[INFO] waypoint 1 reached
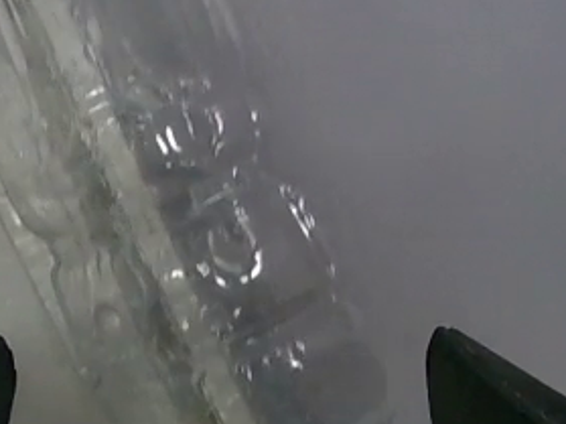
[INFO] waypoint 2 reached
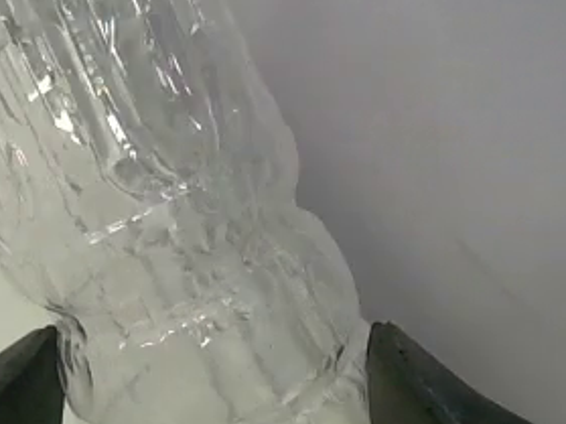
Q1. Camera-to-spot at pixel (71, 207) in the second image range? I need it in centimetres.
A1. around 16.1 cm

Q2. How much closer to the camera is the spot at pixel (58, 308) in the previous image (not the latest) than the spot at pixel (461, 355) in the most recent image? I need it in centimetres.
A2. 16.4 cm

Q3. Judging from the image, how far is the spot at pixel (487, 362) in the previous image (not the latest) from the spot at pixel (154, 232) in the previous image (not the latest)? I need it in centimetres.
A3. around 8.5 cm

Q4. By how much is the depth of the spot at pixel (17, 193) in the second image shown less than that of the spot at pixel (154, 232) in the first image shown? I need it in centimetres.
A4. 2.4 cm

